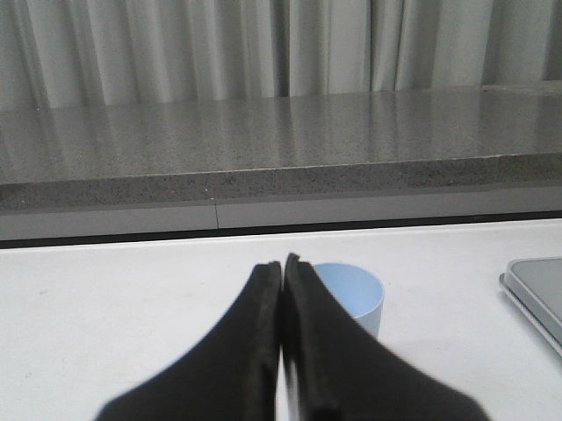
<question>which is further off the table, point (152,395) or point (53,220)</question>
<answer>point (152,395)</answer>
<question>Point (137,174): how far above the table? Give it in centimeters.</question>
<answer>approx. 9.2 centimeters</answer>
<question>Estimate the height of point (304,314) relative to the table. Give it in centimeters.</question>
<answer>approx. 21.3 centimeters</answer>
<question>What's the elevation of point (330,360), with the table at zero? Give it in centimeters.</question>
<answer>approx. 21.8 centimeters</answer>
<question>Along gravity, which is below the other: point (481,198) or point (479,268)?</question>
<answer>point (479,268)</answer>
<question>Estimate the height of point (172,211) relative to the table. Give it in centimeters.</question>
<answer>approx. 3.7 centimeters</answer>
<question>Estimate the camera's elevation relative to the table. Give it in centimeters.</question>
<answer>approx. 27.0 centimeters</answer>
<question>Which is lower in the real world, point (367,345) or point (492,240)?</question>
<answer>point (492,240)</answer>
